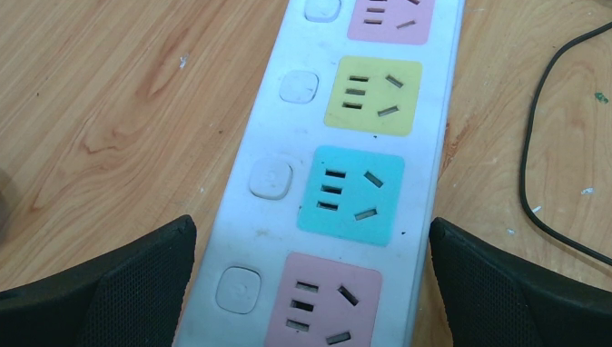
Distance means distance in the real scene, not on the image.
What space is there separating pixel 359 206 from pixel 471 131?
7.1cm

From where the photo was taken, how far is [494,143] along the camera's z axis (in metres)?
0.167

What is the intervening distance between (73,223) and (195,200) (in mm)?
67

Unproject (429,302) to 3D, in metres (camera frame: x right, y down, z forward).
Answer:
(0.048, 0.050, 0.150)

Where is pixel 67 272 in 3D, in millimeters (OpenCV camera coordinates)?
(-56, 23, 93)

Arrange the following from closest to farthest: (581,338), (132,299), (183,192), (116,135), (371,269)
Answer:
(581,338) < (132,299) < (371,269) < (183,192) < (116,135)

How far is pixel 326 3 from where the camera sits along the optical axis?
17.4 cm

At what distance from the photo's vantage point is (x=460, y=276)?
0.382 ft

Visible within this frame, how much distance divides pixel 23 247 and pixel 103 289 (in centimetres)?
15.1

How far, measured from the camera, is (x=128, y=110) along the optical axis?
21.8cm

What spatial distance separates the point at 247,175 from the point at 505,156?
0.108 m

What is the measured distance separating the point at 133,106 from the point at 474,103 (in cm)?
17.7

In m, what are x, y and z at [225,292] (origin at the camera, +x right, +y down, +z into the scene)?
(-0.028, 0.041, 0.137)

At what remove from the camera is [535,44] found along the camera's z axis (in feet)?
0.591

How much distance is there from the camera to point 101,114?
0.221m

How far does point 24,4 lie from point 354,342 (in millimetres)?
310

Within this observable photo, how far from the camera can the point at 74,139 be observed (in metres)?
0.218

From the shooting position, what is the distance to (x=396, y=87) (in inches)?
6.01

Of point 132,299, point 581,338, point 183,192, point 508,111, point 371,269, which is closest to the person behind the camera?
point 581,338

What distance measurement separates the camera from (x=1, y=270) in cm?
19.7

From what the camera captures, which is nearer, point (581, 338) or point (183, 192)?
point (581, 338)

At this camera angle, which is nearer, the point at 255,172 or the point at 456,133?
the point at 255,172
